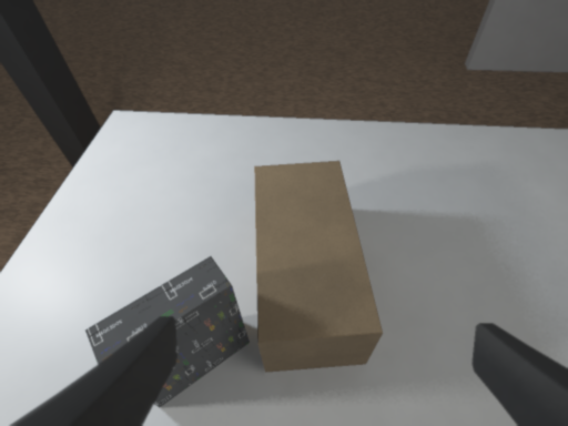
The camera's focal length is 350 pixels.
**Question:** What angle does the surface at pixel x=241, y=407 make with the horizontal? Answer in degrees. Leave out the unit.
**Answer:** 0

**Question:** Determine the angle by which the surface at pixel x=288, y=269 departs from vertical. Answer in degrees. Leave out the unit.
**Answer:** 90

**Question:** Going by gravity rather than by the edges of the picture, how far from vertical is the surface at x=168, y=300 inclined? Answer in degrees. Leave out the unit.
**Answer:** 90

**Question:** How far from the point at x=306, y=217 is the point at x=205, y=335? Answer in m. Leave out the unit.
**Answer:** 0.157

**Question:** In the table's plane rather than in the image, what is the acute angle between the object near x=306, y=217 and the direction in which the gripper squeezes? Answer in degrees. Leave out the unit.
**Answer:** 85

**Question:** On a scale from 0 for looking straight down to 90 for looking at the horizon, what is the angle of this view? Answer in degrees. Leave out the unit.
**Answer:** 39

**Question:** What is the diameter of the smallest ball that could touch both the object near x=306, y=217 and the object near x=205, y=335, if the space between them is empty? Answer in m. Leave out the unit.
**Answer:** 0.016

